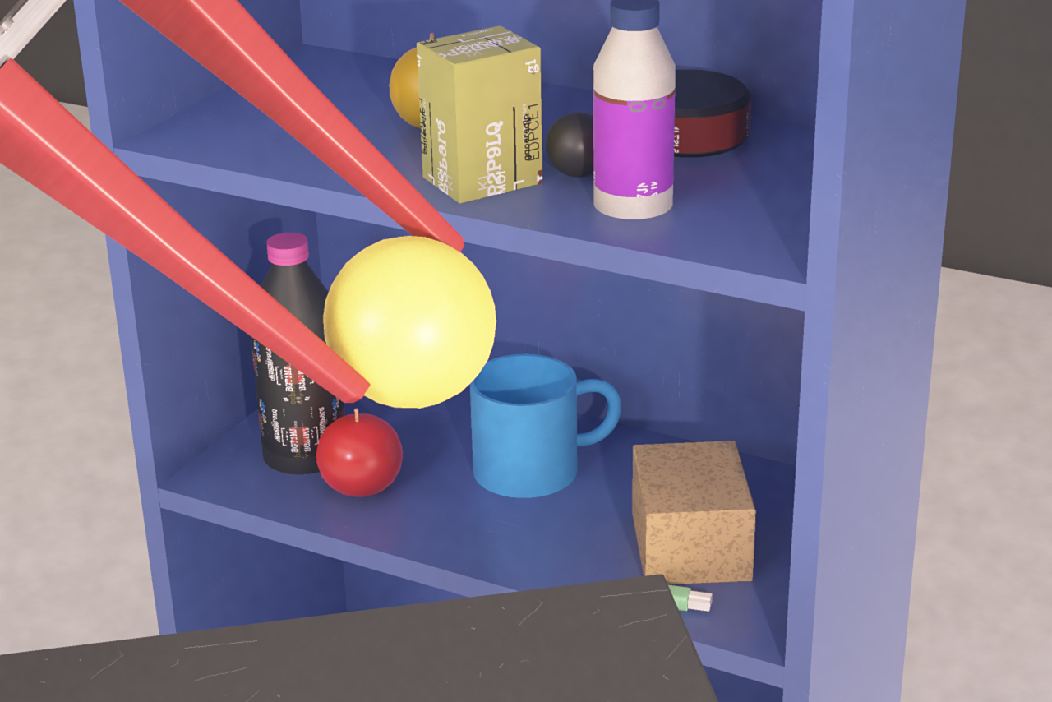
For this image, determine the depth of the ball @ <411, 320>. Answer in mm. 452 millimetres
The spot at pixel <610, 533> farther than the spot at pixel <42, 112> by (mm)? 960 millimetres
I want the one farther from the camera, the spot at pixel <2, 90> or the spot at pixel <500, 298>. the spot at pixel <500, 298>
Taking the spot at pixel <473, 297> as the reference, how far behind it is the spot at pixel <497, 165> in depth (mm)? 765 millimetres
Compute the depth of the spot at pixel <115, 205> in camera coordinates. Answer in mm. 431 millimetres
